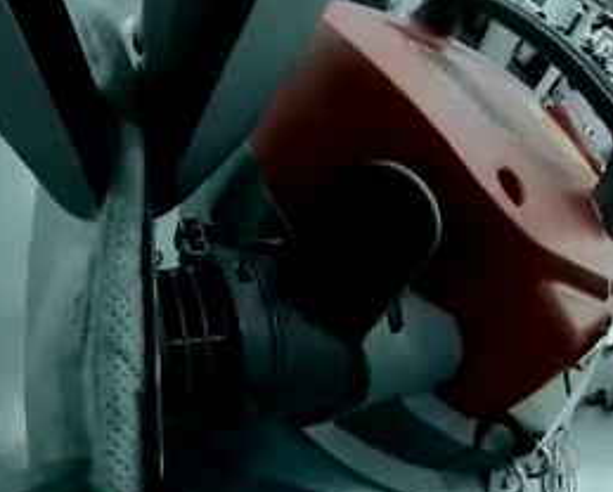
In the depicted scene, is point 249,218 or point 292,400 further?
point 249,218

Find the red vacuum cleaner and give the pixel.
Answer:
(472, 185)

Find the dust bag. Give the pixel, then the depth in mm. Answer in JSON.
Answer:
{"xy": [112, 311], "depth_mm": 69}

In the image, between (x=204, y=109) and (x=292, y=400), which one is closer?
(x=204, y=109)

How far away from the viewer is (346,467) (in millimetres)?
155

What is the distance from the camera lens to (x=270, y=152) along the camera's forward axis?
0.498 feet

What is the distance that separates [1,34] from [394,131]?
0.345 ft

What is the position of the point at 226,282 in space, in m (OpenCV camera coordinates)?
(-0.021, 0.010, 0.098)

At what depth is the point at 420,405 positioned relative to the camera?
0.488 ft

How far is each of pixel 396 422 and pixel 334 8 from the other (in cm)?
16.9

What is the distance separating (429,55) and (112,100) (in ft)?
0.455

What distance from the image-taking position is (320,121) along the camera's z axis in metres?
0.132

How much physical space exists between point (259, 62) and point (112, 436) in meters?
0.100

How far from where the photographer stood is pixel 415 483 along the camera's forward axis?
16.2 cm

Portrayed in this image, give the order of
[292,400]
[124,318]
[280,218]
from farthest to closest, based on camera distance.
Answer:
[280,218] → [292,400] → [124,318]

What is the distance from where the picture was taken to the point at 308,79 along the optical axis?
13.2cm

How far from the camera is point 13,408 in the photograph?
0.923 ft

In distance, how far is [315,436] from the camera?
6.10 inches

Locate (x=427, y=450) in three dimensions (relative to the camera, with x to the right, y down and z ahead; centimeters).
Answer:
(6.0, 8.7, 15.8)
